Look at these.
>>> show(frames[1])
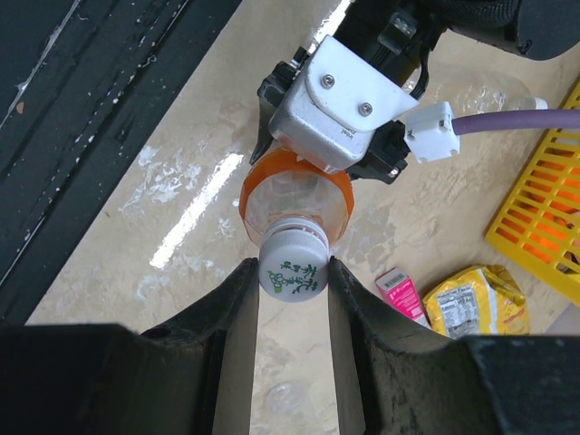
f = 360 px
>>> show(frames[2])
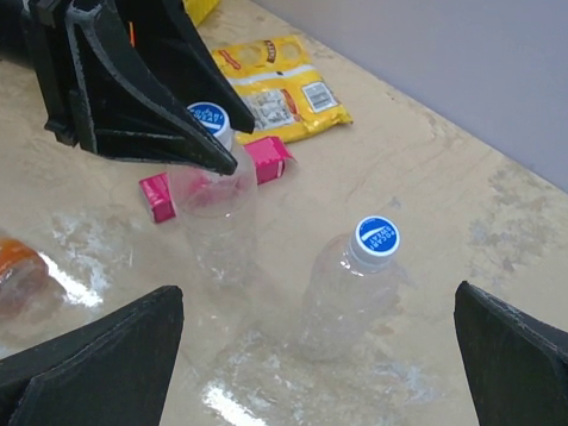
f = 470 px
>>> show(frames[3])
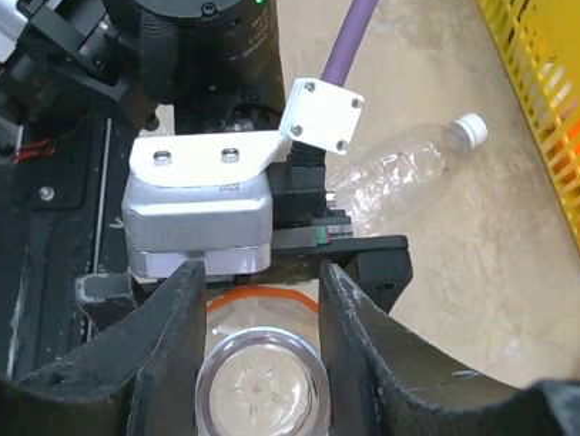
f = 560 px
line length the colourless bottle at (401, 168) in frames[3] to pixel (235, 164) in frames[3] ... 41 cm
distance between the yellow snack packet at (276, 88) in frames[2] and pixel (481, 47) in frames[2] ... 26 cm
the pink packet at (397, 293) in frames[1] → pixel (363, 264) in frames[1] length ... 6 cm
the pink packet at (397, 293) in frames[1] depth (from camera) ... 45 cm
